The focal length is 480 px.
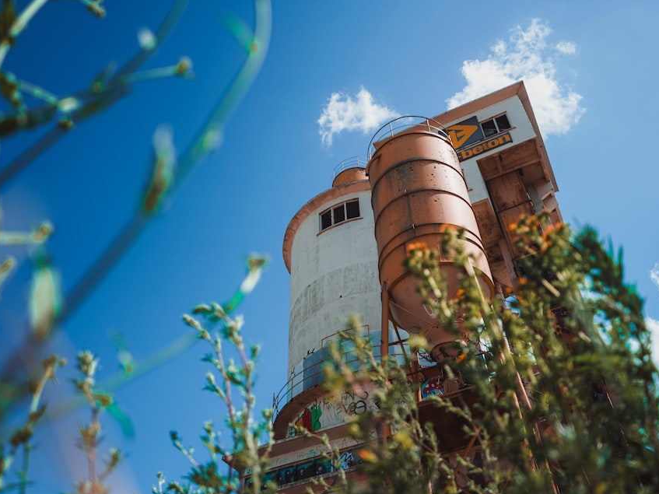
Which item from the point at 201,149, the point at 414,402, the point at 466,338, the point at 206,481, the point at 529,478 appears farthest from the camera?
the point at 466,338

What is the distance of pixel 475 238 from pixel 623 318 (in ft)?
19.0

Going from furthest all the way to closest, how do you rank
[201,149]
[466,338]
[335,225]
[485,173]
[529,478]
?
[335,225] > [485,173] > [466,338] > [529,478] > [201,149]

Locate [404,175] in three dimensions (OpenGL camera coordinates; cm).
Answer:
(147, 139, -922)

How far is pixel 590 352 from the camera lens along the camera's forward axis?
276 centimetres

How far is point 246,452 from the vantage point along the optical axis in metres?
2.67

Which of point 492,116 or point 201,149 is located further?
point 492,116

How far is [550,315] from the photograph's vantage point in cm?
334

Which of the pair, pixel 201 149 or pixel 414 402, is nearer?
pixel 201 149

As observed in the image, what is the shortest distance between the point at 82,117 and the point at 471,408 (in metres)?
7.05

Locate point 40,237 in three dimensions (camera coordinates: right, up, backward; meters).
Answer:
(-0.69, 0.02, -1.17)

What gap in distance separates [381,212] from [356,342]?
19.8ft

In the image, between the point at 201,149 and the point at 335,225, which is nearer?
the point at 201,149

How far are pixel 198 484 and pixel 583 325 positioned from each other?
244cm

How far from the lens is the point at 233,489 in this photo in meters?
2.70

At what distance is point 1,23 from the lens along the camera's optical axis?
116cm

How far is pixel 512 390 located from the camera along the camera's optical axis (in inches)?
117

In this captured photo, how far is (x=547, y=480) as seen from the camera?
355 cm

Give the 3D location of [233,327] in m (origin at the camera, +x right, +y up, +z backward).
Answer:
(-0.57, -0.47, -2.85)

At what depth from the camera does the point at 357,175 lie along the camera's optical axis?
1946 cm

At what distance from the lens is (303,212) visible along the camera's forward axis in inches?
721

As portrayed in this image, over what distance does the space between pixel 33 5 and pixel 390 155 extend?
29.1ft

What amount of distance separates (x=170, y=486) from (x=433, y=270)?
8.38 feet
